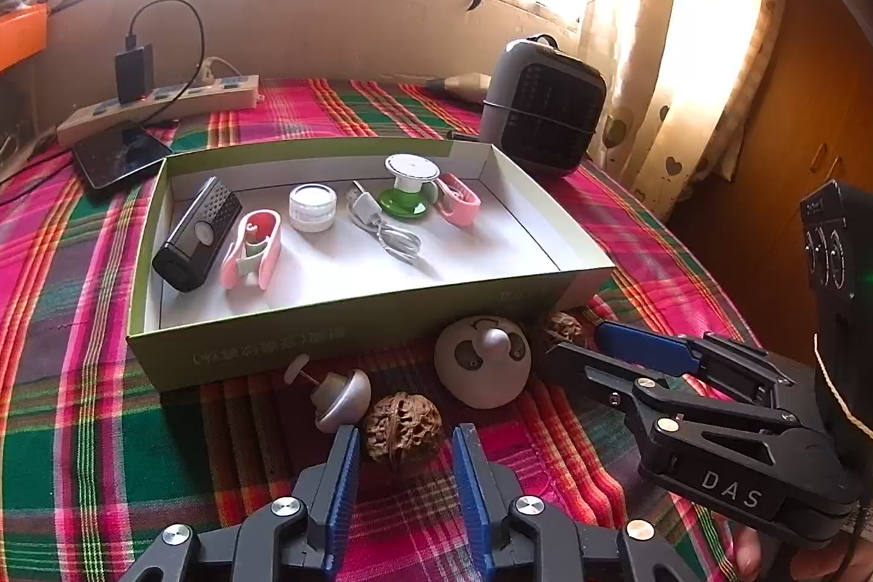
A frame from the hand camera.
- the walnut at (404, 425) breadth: 27 millimetres
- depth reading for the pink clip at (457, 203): 224 millimetres
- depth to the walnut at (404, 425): 120 millimetres
